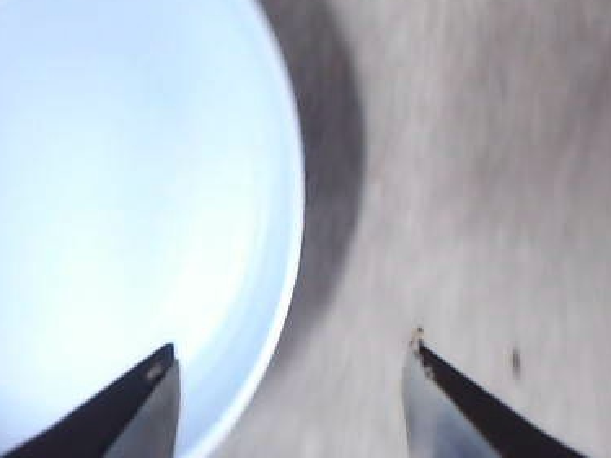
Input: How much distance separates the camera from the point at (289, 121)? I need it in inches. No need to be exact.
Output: I'd estimate 8in.
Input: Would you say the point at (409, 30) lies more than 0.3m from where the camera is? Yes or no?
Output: no
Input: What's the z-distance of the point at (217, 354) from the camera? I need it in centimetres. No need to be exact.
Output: The depth is 24cm.
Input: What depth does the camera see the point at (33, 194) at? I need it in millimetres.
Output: The point at (33, 194) sits about 261mm away.
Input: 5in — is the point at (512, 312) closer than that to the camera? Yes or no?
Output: no
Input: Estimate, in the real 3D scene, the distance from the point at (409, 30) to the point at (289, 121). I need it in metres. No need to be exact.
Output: Somewhere around 0.04m.
